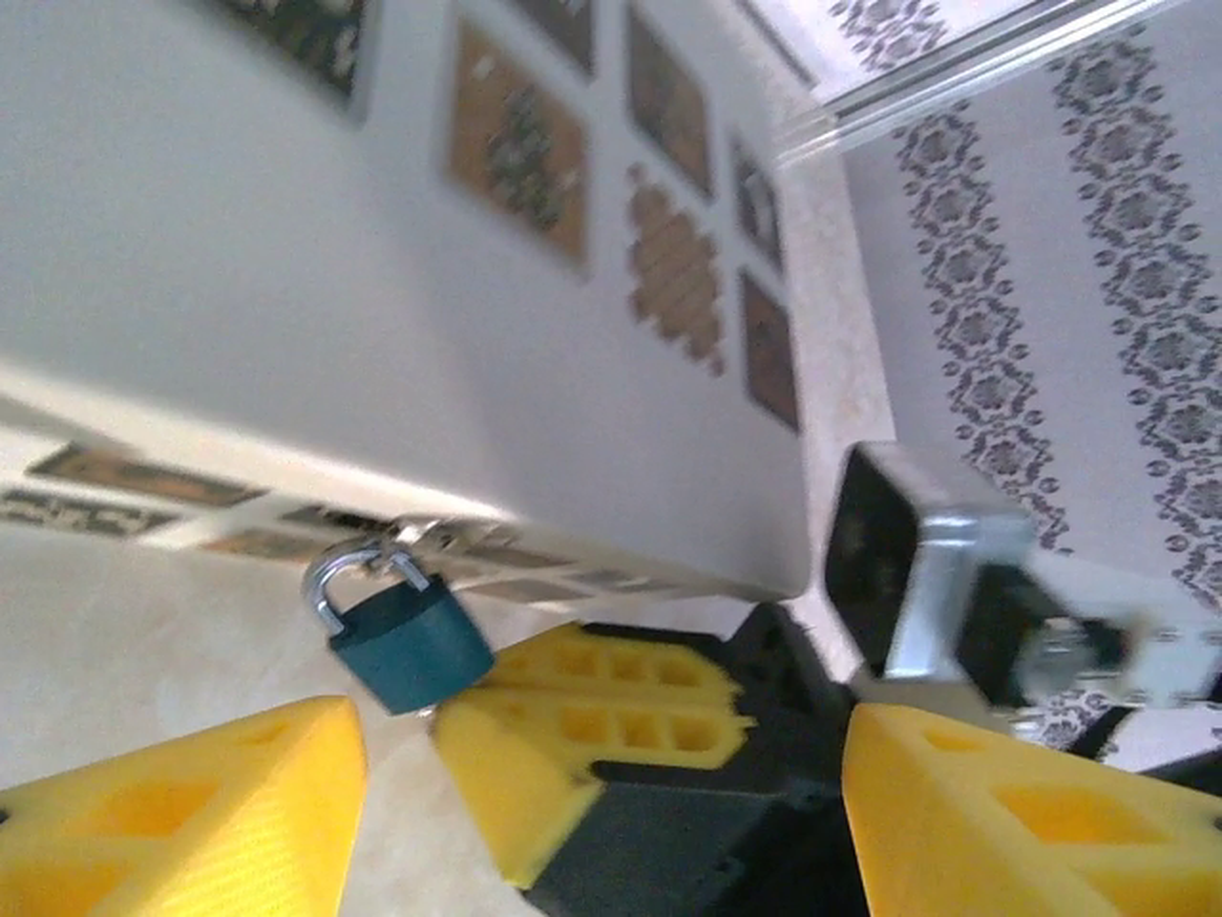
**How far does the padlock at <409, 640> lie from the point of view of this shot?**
5 inches

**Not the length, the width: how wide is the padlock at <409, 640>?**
1 inch

